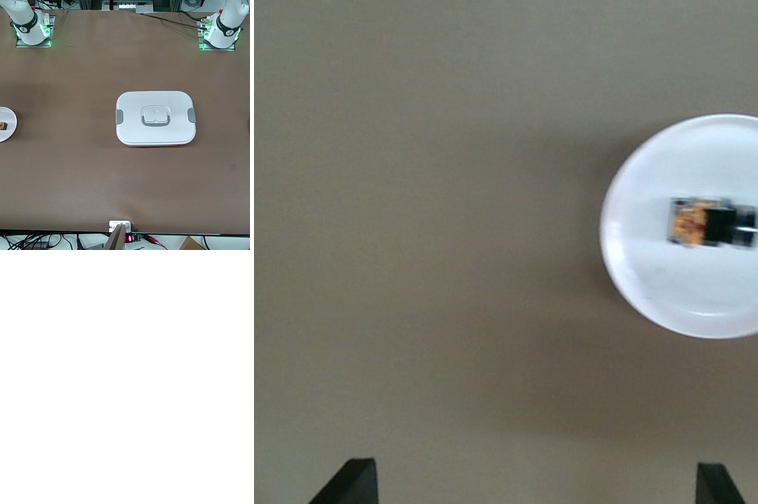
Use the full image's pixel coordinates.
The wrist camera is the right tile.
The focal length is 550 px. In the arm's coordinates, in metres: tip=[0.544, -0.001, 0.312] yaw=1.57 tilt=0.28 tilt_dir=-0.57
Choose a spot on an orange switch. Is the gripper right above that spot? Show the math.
Orange switch: at (712, 225)
Going straight down, the gripper lands at: (616, 225)
Offset right in the picture ≈ 0.075 m
Offset up in the picture ≈ 0.007 m
Picture right, in the arm's axes = (cos(yaw), sin(yaw)) = (cos(1.57), sin(1.57)) = (0.001, 1.000)
Picture up, in the arm's axes = (-sin(yaw), cos(yaw)) = (-1.000, 0.001)
Move = offset right × picture right + offset up × picture up = 0.075 × (0.001, 1.000) + 0.007 × (-1.000, 0.001) = (-0.007, 0.075) m
Target = tip + move = (0.544, -0.001) + (-0.007, 0.075) = (0.537, 0.074) m
Distance to move = √((-0.007)² + 0.075²) = 0.075 m
Lined up (within 0.02 m)? 0.075 ≥ 0.02, so no
